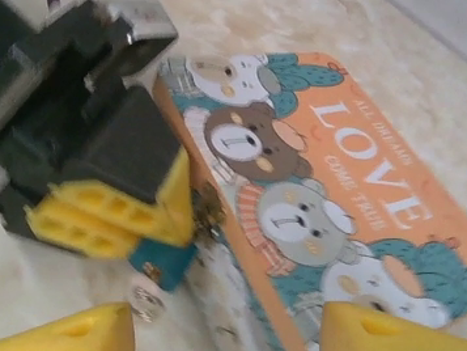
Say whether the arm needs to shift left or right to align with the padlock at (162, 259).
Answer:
Left, no doubt.
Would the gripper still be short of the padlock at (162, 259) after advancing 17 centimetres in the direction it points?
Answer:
no
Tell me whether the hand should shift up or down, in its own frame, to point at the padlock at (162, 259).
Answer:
Shift down.
